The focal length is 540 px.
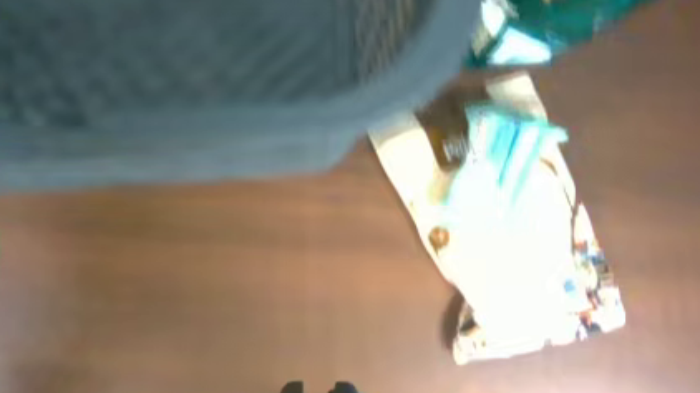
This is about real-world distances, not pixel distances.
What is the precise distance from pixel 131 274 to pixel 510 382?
339 mm

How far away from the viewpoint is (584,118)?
0.495m

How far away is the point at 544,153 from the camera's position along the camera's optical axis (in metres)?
0.477

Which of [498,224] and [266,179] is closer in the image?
[498,224]

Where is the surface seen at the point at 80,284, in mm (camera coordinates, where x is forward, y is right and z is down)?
(464, -240, 78)

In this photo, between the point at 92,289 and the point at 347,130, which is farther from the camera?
the point at 92,289

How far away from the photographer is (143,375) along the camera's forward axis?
0.451m

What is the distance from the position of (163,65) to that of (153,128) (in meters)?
0.298

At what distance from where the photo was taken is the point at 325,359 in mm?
455

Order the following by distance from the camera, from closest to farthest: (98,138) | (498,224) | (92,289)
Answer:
1. (98,138)
2. (498,224)
3. (92,289)

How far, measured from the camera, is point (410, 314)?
1.519 feet

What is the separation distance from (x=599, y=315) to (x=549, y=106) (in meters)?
0.187

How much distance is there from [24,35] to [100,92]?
0.092 m

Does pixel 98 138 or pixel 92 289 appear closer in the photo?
pixel 98 138

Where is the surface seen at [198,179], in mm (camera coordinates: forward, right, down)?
(481, -137, -15)

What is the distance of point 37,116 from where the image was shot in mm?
462

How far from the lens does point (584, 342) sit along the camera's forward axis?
46.1cm

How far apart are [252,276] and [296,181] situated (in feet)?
0.302

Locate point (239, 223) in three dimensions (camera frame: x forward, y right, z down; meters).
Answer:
(0.475, -0.098, 0.024)

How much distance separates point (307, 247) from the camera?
0.472m

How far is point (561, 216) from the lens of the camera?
0.470 m

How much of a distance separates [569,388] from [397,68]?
0.363m

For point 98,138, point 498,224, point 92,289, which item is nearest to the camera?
point 98,138
